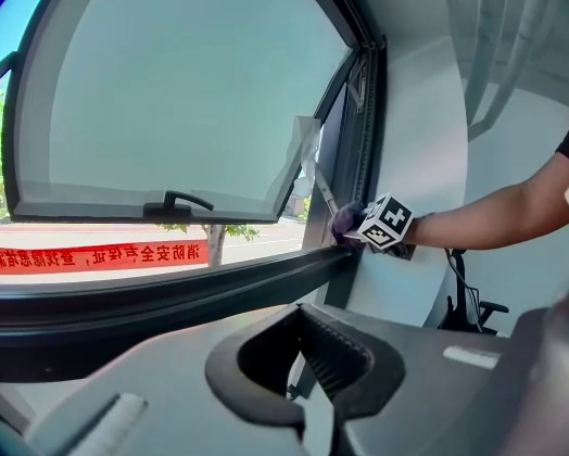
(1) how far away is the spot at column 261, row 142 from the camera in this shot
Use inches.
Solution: Approximately 18.1 inches
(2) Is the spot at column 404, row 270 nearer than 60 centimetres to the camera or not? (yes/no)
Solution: Yes
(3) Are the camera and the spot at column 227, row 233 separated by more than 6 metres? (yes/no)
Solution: No
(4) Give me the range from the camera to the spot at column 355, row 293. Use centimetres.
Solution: Approximately 48.3 centimetres
